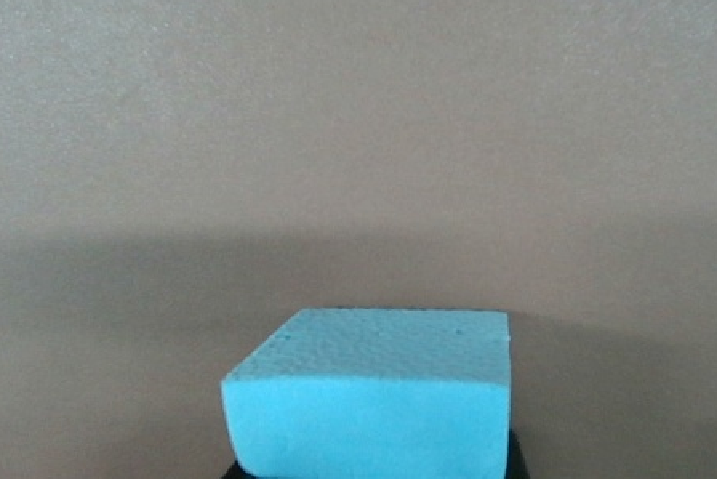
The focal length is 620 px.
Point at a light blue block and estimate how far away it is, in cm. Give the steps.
Position in the image: (367, 414)
Endpoints: (244, 466), (504, 466)
Apparent span = 504 − 244 = 260 px
True span ≈ 5.6 cm
Distance from the camera = focal length × true span ÷ apparent span = 620 × 5.6 ÷ 260 = 13.4 cm
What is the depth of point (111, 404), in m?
0.192
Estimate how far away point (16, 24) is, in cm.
17.4
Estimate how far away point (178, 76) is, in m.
0.174
